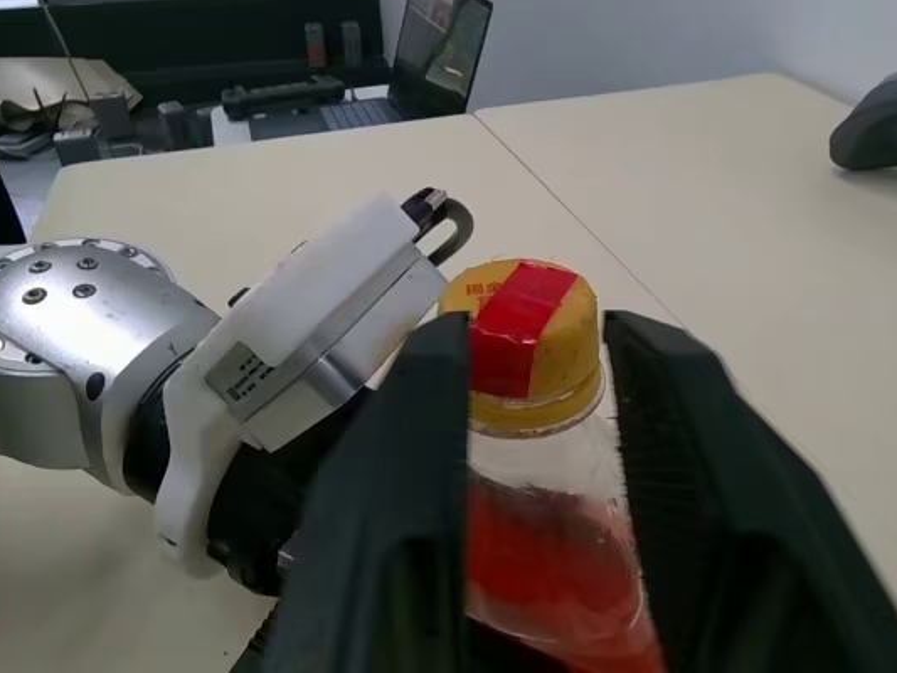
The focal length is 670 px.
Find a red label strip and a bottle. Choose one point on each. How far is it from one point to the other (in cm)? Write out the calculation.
Red label strip: at (507, 327), depth ≈ 9.7 cm
Bottle: at (544, 362), depth ≈ 9.7 cm
Difference in the image plane ≈ 0.7 cm
Depth difference = 9.7 − 9.7 = 0.0 cm
Total distance = √(difference in the image plane² + depth difference²) = √(0.7² + 0.0²) = 0.7 cm
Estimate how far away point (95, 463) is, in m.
0.188
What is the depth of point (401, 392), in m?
0.074
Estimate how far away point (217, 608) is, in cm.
24.5
